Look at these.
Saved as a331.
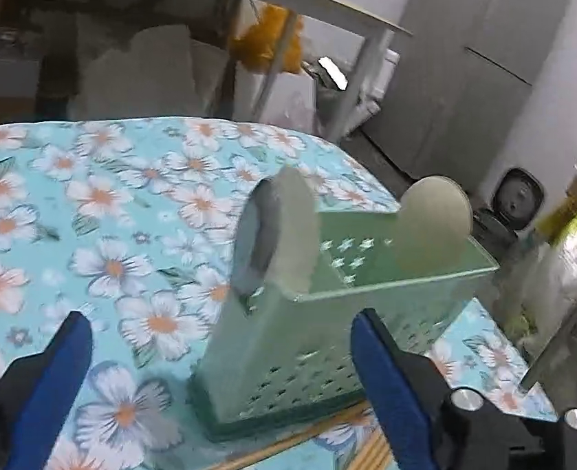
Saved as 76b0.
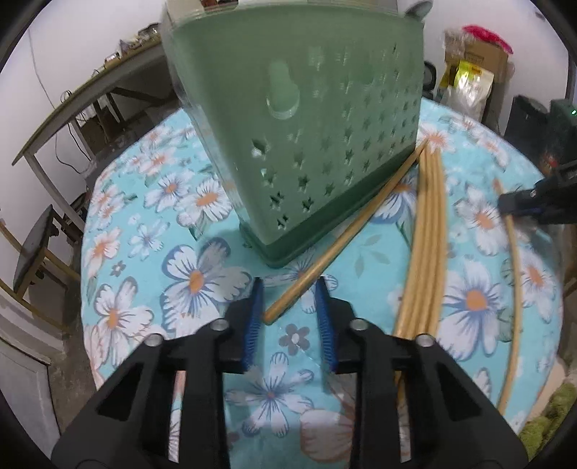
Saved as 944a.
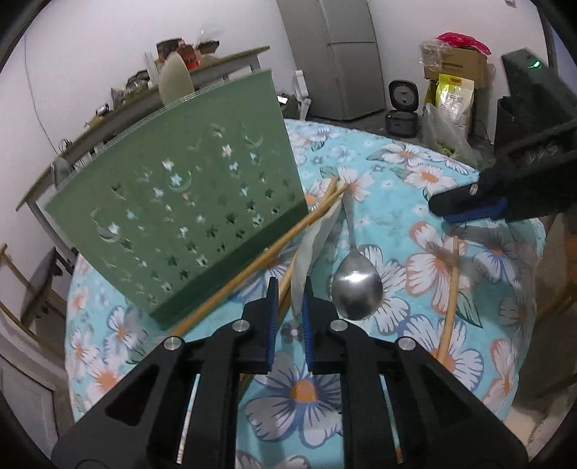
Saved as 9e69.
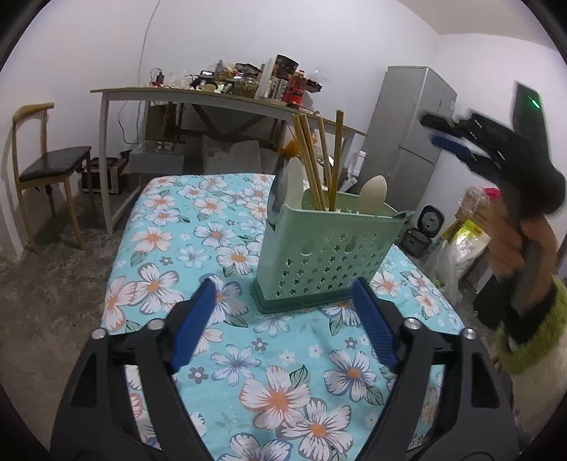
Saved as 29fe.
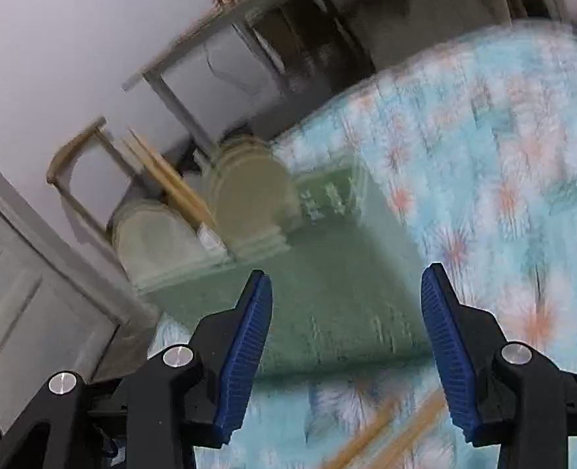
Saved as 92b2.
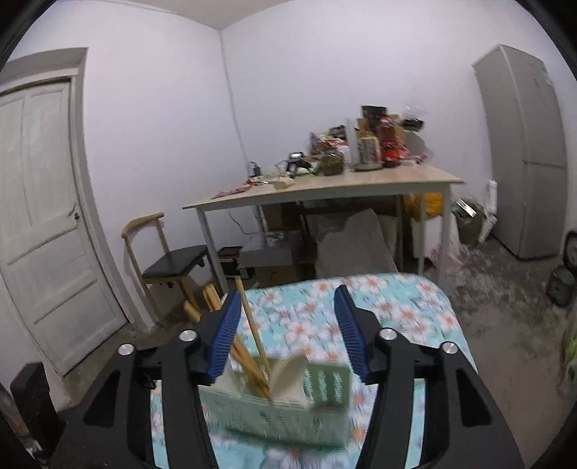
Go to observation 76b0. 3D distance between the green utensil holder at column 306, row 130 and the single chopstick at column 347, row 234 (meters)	0.07
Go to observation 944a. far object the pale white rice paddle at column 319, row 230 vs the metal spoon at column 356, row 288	pale white rice paddle
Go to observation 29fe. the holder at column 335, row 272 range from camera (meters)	0.22
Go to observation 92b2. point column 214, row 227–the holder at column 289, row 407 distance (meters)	1.86
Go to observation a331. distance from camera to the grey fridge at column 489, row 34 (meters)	1.67
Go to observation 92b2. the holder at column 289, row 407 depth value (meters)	0.16
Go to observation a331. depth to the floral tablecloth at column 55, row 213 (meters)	0.34
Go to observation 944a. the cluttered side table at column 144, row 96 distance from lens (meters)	0.51
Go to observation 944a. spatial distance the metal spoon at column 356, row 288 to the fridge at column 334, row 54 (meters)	1.90
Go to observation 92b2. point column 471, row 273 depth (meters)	1.09
